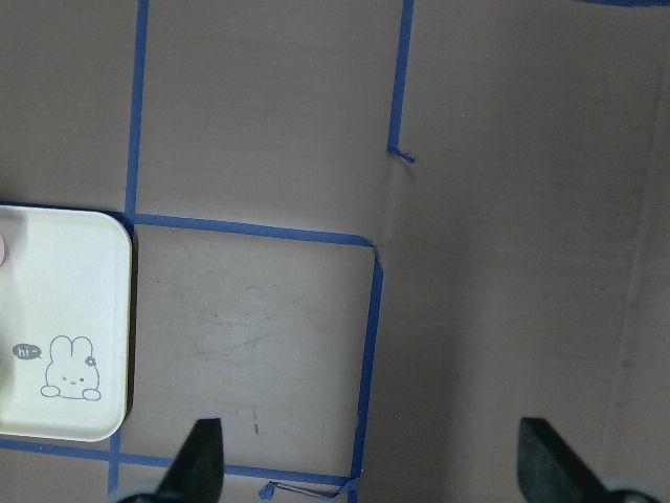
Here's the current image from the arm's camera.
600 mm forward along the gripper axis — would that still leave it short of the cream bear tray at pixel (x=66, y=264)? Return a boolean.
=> False
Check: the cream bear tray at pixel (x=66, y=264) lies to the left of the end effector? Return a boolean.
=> True
